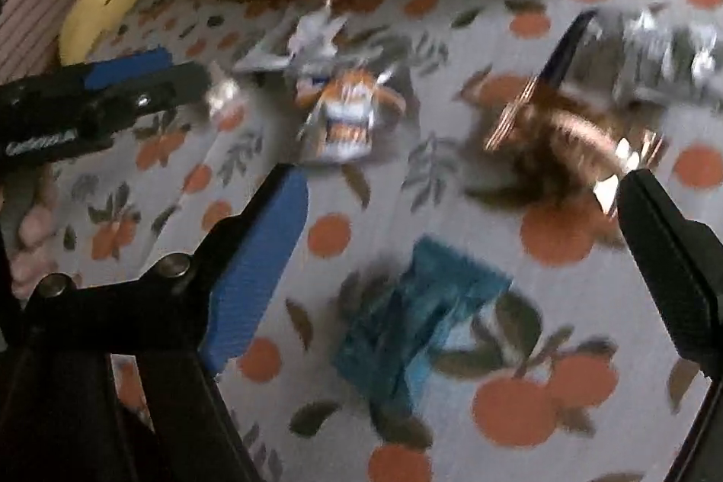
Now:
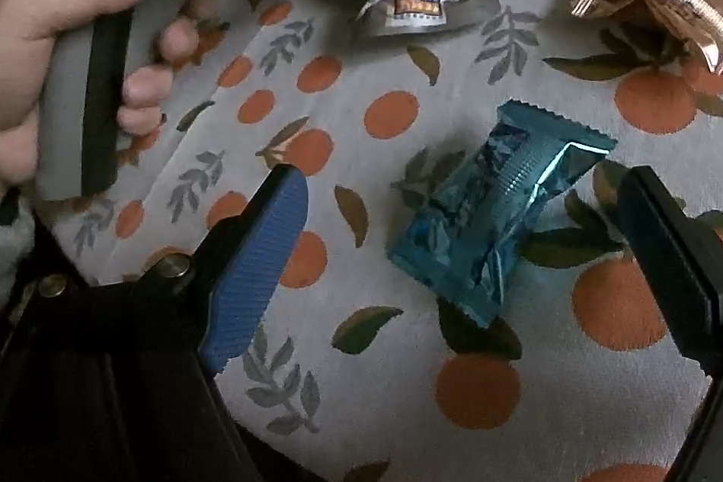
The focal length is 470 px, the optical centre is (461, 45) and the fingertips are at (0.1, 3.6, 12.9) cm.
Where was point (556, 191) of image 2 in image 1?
[457, 324]
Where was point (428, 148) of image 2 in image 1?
[358, 271]
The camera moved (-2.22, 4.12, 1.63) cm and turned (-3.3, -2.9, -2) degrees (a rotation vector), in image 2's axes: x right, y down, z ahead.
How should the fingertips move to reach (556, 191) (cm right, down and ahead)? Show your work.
In image 1: (457, 324)
Lens distortion: too large to triangulate
Estimated depth: about 11.7 cm
Right of the camera: about 2.5 cm
Down from the camera: about 3.8 cm
From the fingertips = (right, down, depth) - fingertips = (2.5, 3.8, 11.7) - (0.1, 3.6, 12.9) = (2.4, 0.2, -1.2) cm
Is that point where the fingertips would close? maybe
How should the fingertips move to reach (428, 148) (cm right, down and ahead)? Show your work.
In image 1: (358, 271)
Lens distortion: too large to triangulate
Estimated depth: about 15.1 cm
Right of the camera = (x - centre x) * depth / focal length = (428 - 461) * 15.1 / 470 = -1.1 cm
Down from the camera = (y - centre y) * depth / focal length = (148 - 45) * 15.1 / 470 = 3.3 cm
From the fingertips = (right, down, depth) - fingertips = (-1.1, 3.3, 15.1) - (0.1, 3.6, 12.9) = (-1.2, -0.3, 2.2) cm
Is that point where the fingertips would close? no
